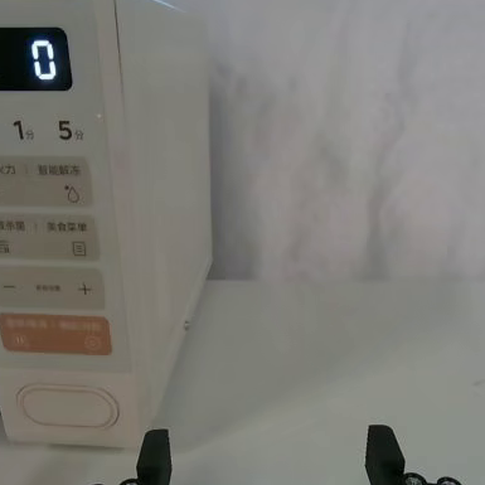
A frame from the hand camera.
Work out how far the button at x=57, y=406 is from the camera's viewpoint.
274 millimeters
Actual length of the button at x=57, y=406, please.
57 millimeters
